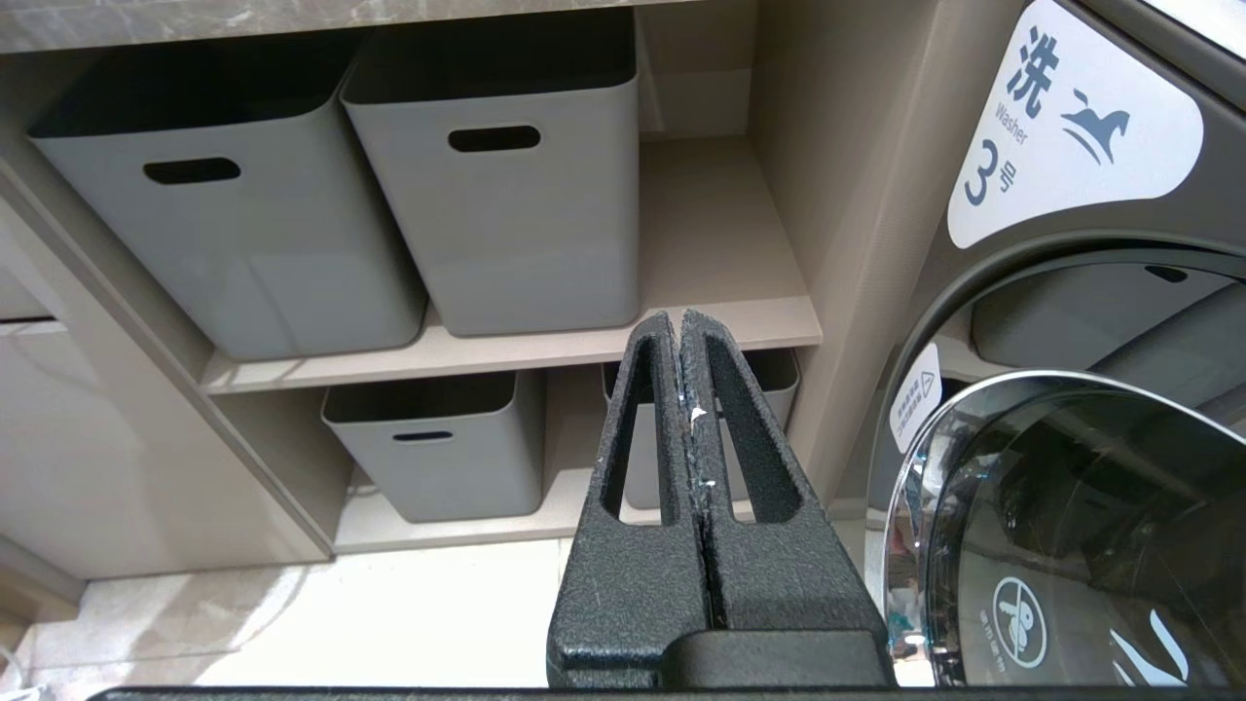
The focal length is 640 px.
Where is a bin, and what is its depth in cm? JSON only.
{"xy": [530, 274], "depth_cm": 66.0}
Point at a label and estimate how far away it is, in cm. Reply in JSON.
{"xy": [1087, 137], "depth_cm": 29.1}
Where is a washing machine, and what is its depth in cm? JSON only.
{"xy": [1057, 502], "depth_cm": 36.8}
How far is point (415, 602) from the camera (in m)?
0.985
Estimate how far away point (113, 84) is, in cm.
60.7
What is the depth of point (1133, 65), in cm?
26.3
